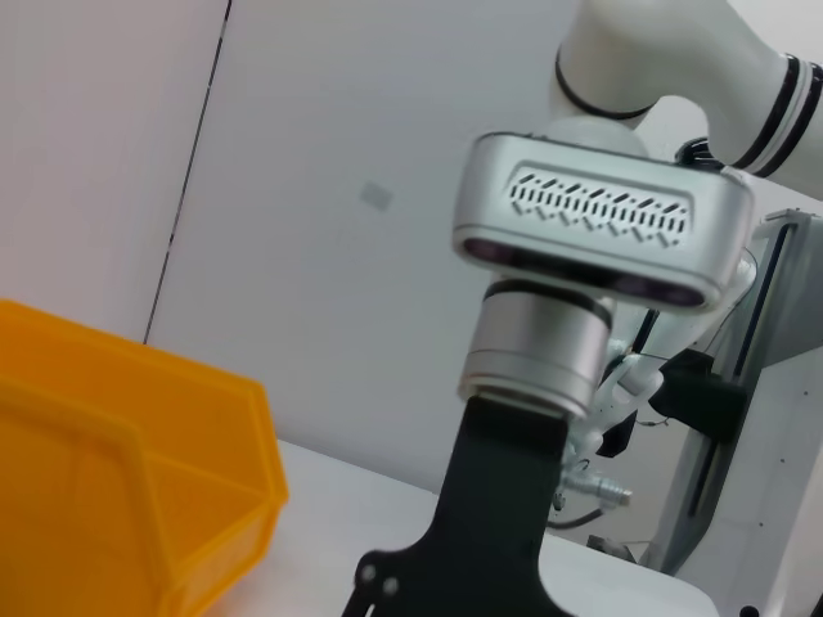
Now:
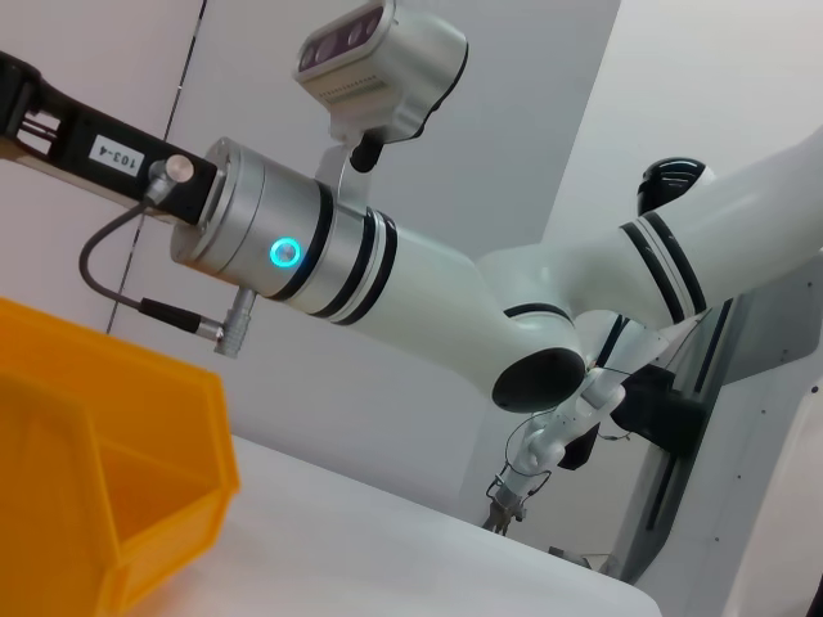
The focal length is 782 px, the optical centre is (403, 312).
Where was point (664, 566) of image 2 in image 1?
[707, 552]
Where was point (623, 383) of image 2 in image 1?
[660, 369]
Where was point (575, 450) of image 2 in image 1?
[613, 438]
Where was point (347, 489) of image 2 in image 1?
[391, 490]
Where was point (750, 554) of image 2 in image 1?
[795, 538]
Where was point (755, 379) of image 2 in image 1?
[797, 361]
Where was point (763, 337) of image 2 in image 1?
[803, 317]
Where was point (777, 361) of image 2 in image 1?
[819, 342]
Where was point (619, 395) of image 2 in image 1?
[657, 381]
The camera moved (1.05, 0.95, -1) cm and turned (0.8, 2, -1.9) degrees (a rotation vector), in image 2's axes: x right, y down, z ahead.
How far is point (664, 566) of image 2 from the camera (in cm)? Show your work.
Match in image 1: (707, 552)
Lens distortion: small
Without the rotation = (707, 552) rotated by (-0.8, -2, 1.9) degrees = (669, 570)
Parallax in x = 669 - 664 = 5 px, too small to triangulate
Depth: about 188.9 cm
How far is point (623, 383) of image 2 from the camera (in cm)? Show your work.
Match in image 1: (660, 369)
Lens distortion: small
Without the rotation = (660, 369) rotated by (-0.8, -2, 1.9) degrees = (628, 387)
Parallax in x = 628 - 623 = 5 px, too small to triangulate
Depth: about 188.2 cm
